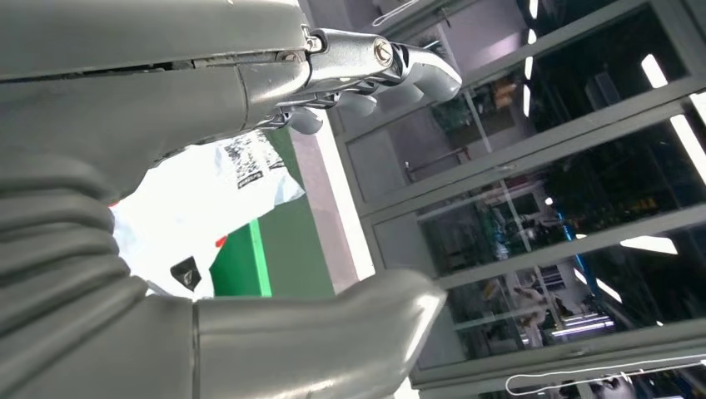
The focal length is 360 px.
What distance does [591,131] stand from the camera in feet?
7.416
